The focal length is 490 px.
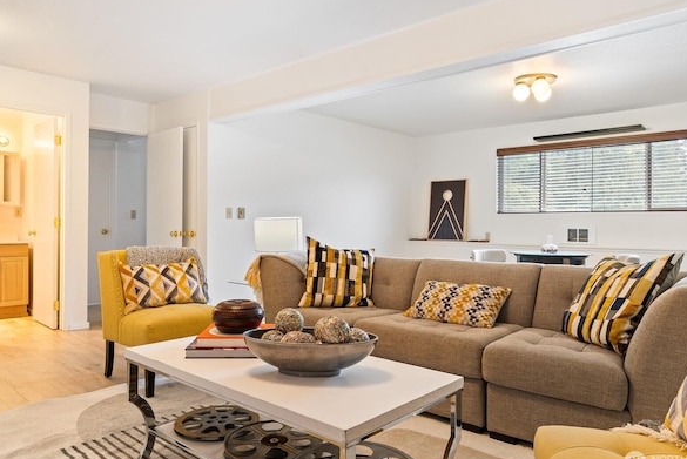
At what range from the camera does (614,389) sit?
1972 mm

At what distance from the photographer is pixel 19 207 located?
20.7 feet

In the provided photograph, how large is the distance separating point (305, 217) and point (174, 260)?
2.47 metres

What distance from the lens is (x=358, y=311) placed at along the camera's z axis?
3.25 metres

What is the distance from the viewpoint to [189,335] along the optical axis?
310cm

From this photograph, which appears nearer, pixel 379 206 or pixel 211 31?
pixel 211 31

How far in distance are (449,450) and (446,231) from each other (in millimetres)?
5712

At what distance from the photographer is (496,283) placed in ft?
9.83

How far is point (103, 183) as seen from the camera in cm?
649

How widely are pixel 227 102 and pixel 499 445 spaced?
3966 mm

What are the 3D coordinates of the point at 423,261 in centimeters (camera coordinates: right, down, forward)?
(56, 22, 342)

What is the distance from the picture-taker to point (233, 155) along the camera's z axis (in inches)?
208

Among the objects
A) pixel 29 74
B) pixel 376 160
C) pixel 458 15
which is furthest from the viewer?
pixel 376 160

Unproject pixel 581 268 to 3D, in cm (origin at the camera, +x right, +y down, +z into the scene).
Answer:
(137, 22, 279)

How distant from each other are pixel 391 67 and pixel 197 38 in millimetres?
1508

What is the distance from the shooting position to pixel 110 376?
3.27 m

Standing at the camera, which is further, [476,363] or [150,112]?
[150,112]

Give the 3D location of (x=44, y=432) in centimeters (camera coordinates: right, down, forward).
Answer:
(-143, 97, 237)

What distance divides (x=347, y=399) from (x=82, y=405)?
1996 millimetres

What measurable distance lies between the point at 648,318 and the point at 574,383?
40cm

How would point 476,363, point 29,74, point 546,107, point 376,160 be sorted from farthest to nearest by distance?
1. point 376,160
2. point 546,107
3. point 29,74
4. point 476,363

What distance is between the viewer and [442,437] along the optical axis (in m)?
2.32

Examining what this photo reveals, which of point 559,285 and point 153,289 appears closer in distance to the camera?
point 559,285
